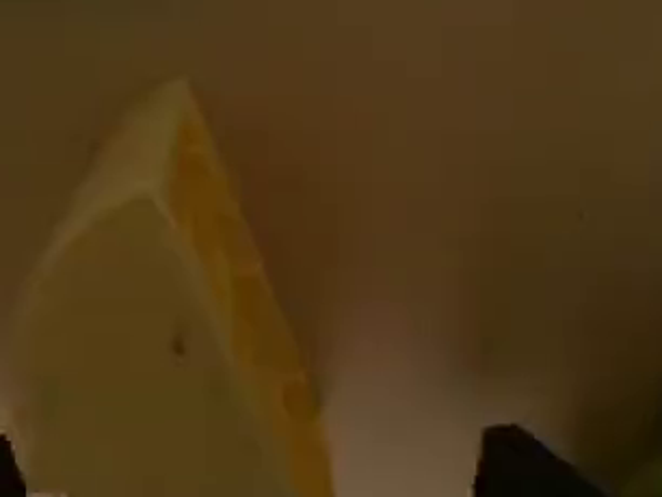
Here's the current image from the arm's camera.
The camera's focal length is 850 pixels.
The spot at x=490, y=22 is at a depth of 9.2 cm.
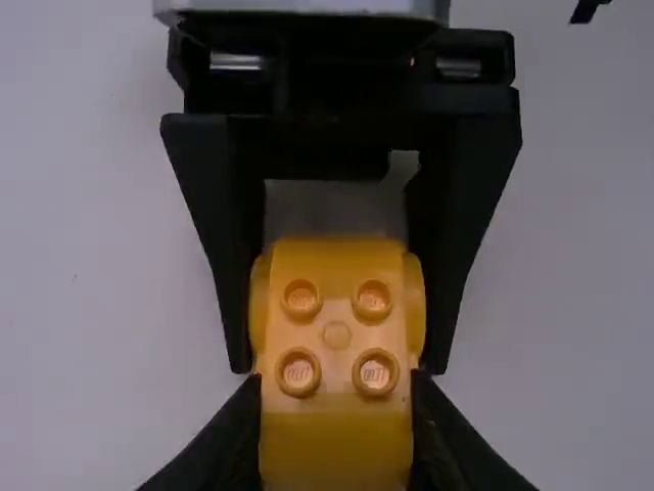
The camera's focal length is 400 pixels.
The spot at x=524, y=285 is at a depth of 15.6 cm.
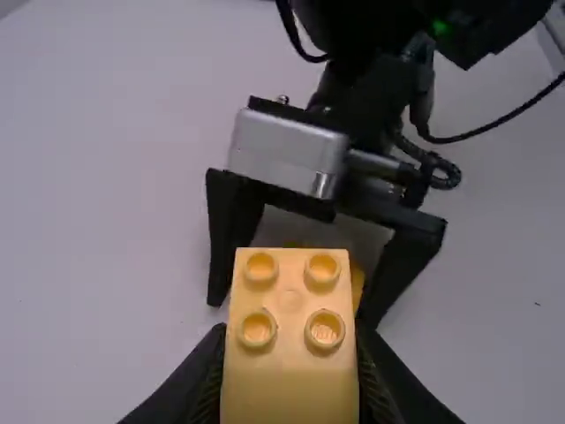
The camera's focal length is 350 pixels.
The spot at x=301, y=221 is at a depth of 25.5 cm.
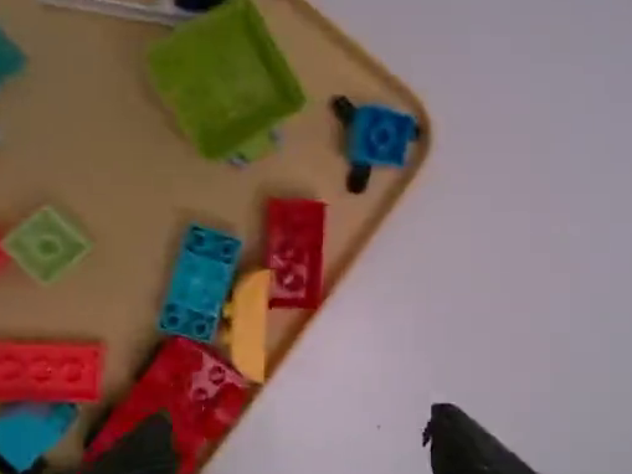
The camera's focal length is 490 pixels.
The spot at x=316, y=170 is at a depth of 30.3 cm.
